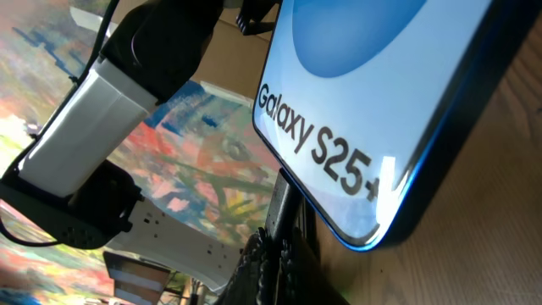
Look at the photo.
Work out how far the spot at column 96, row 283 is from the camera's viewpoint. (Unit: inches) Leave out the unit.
84.7
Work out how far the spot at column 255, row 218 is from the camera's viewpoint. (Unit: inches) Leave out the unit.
56.6
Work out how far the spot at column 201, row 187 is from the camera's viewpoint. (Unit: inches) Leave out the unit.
50.7
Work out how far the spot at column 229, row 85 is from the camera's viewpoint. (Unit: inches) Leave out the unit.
33.9
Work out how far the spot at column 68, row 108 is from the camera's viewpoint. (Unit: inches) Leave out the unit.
8.6
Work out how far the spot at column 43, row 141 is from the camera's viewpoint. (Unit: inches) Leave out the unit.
9.3
